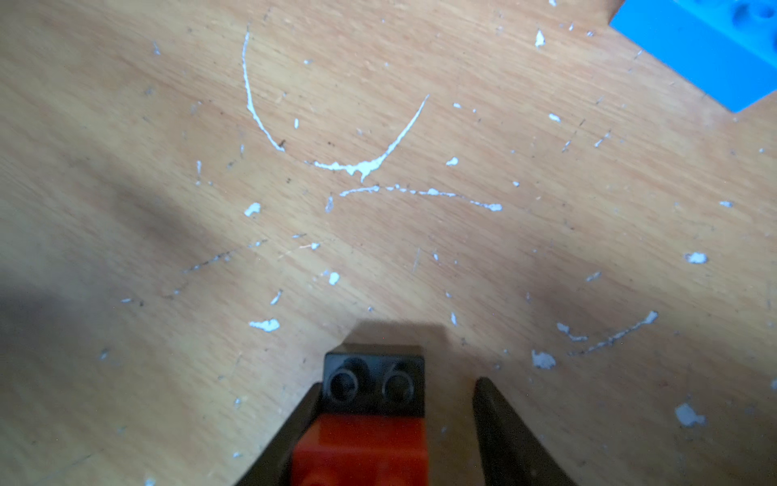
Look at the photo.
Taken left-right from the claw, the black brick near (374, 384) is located 0.6 centimeters to the left.
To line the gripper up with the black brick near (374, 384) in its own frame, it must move 1.3 centimeters up.
